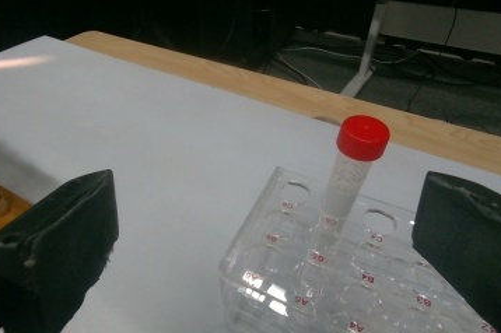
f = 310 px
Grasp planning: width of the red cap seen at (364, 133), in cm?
A grasp on the red cap seen at (364, 133) requires a jaw opening of about 1.9cm.
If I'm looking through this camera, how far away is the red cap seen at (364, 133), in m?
In this image, the depth of the red cap seen at (364, 133) is roughly 0.131m.
